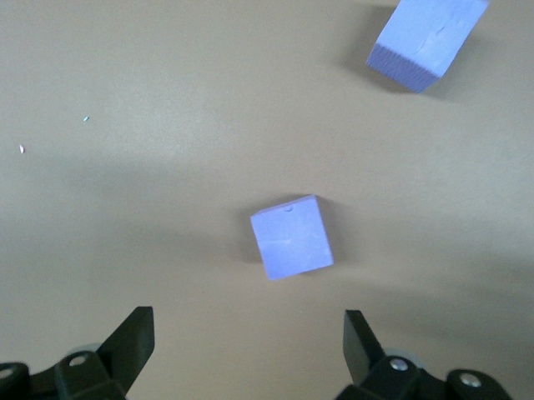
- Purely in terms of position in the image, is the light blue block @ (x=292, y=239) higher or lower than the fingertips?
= higher
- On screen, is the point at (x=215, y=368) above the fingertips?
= no
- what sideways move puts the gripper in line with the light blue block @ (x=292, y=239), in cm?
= right by 3.0
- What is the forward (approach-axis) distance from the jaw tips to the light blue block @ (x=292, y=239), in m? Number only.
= 0.119
